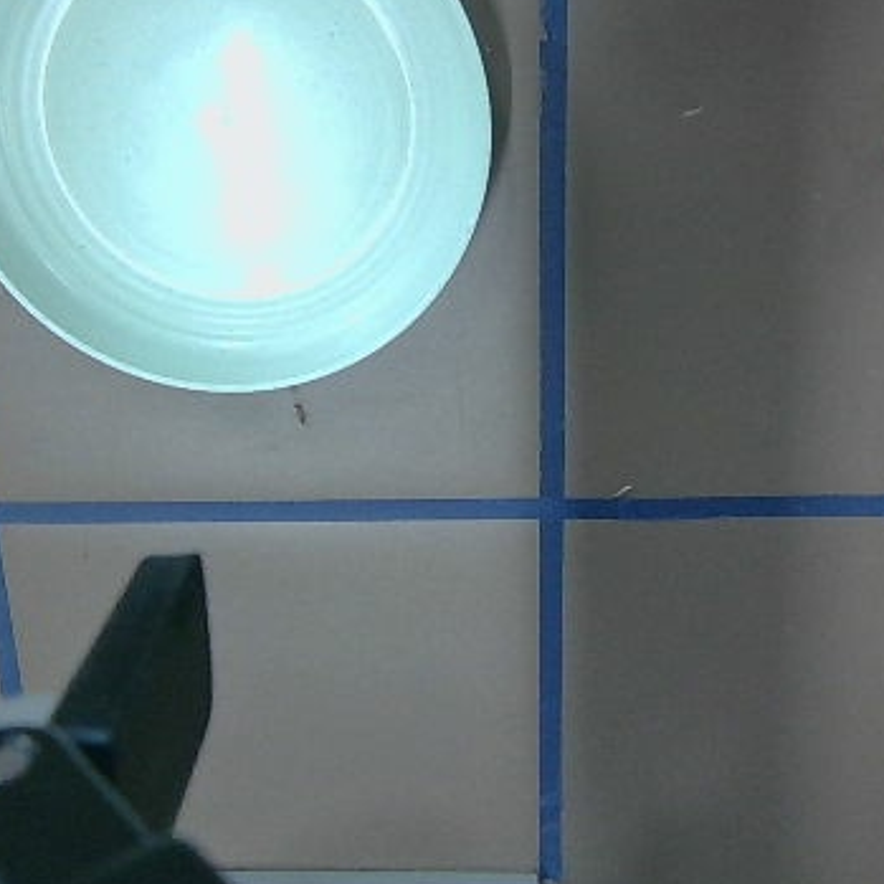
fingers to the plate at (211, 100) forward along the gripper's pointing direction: 285 millimetres
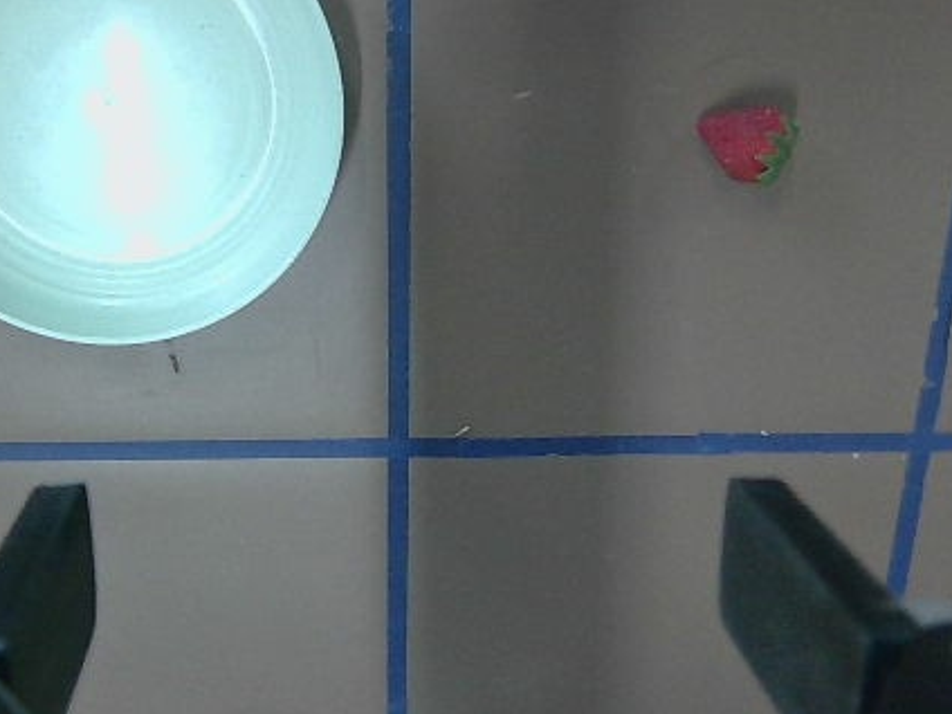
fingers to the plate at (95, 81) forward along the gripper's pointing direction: 283 millimetres
